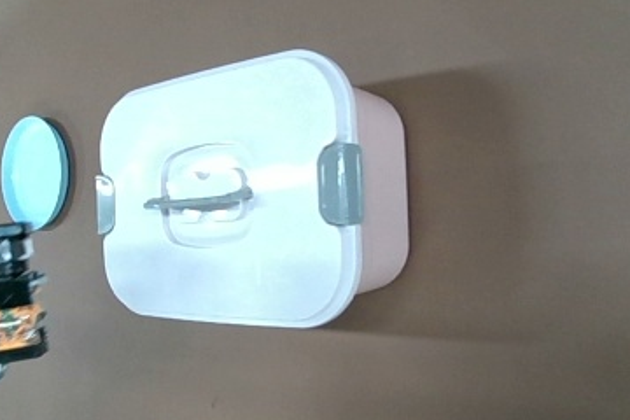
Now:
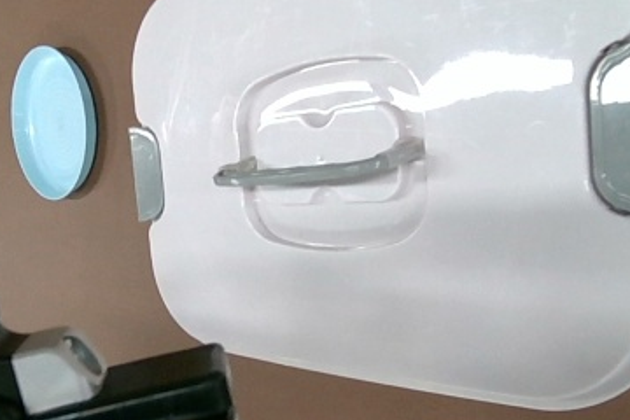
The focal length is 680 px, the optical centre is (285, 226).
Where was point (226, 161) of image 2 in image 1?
[153, 196]
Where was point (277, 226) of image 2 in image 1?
[178, 235]
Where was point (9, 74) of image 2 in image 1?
[2, 134]
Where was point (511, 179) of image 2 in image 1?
[288, 207]
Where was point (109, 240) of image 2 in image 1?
[71, 262]
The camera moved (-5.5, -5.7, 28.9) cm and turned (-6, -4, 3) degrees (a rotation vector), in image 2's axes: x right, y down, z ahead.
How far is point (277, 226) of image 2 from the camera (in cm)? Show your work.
In image 1: (178, 235)
Lens distortion: small
Corrected for the turn = (178, 235) rotated by (6, 4, -3) degrees = (225, 168)
Shift in y = 168 − 226 = -58 px
Pixels from centre = 168 − 226 = -58 px
Depth = (focal length × move down − pixels from centre × move ahead) ÷ shift = (680 × (-5.7) − (-58) × 28.9) ÷ (-58) = (-3876 − (-1676.2)) ÷ (-58) = -2199.8 ÷ (-58) = 37.9 cm
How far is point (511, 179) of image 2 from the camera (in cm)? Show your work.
In image 1: (288, 207)
Lens distortion: small
Corrected for the turn = (288, 207) rotated by (6, 4, -3) degrees = (333, 134)
Shift in x = 333 − 511 = -178 px
Pixels from centre = 333 − 285 = 48 px
Depth = (focal length × move right − pixels from centre × move ahead) ÷ shift = (680 × (-5.5) − 48 × 28.9) ÷ (-178) = (-3740 − 1387.2) ÷ (-178) = -5127.2 ÷ (-178) = 28.8 cm
